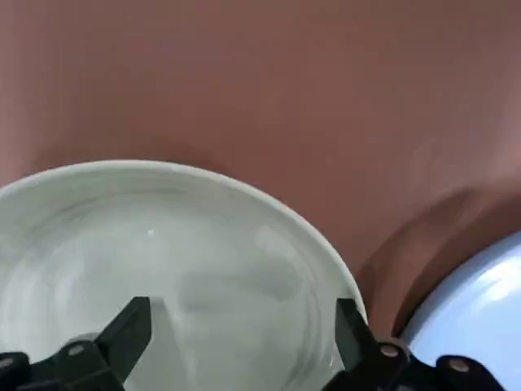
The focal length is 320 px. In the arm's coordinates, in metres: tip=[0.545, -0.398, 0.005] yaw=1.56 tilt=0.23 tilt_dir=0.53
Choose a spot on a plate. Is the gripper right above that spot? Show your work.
Plate: pixel (242, 281)
Where the gripper would land: (245, 302)
Offset right in the image ≈ -0.001 m
Offset up in the image ≈ 0.011 m
Image right, in the arm's axes = (cos(yaw), sin(yaw)) = (cos(1.56), sin(1.56)) = (0.011, 1.000)
Image up, in the arm's axes = (-sin(yaw), cos(yaw)) = (-1.000, 0.011)
Move = offset right × image right + offset up × image up = -0.001 × (0.011, 1.000) + 0.011 × (-1.000, 0.011) = (-0.011, -0.001) m
Goal = tip + move = (0.545, -0.398) + (-0.011, -0.001) = (0.534, -0.399) m
Distance to move = √((-0.011)² + (-0.001)²) = 0.011 m
Lined up (within 0.02 m)? 0.011 < 0.02, so yes
